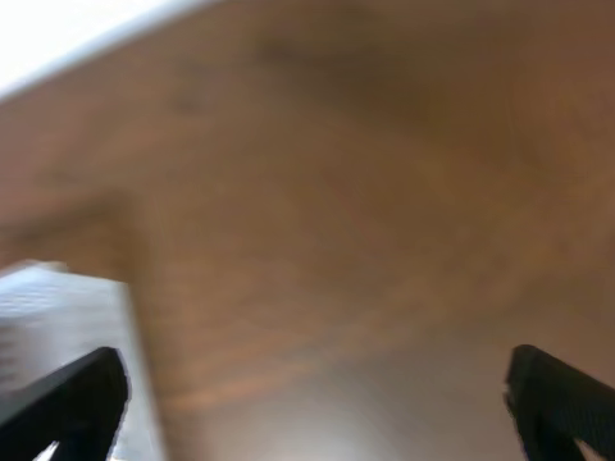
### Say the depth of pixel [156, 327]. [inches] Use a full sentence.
Pixel [156, 327] lies at roughly 13.7 in from the camera.

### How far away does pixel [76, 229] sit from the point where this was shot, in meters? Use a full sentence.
The depth of pixel [76, 229] is 0.371 m.

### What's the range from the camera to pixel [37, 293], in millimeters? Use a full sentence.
Pixel [37, 293] lies at roughly 365 mm from the camera.

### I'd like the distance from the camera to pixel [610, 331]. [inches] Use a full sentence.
From where the picture was taken, pixel [610, 331] is about 11.6 in away.

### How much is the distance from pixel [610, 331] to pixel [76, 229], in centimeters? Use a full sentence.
Pixel [610, 331] and pixel [76, 229] sit about 43.8 cm from each other.

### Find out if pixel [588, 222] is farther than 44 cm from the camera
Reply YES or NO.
NO

